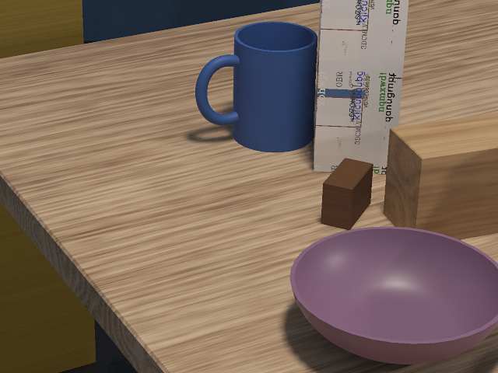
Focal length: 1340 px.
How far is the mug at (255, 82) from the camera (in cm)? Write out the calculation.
True size ≈ 10.9 cm
Endpoints: (252, 149), (258, 23)
Size in pixels = √((258 − 252)² + (149 − 23)²) = 126 px
Distance = focal length × true size ÷ size in pixels = 1340 × 10.9 ÷ 126 = 115.9 cm
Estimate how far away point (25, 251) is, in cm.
206.8
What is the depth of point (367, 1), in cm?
102.6
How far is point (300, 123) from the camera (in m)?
1.12
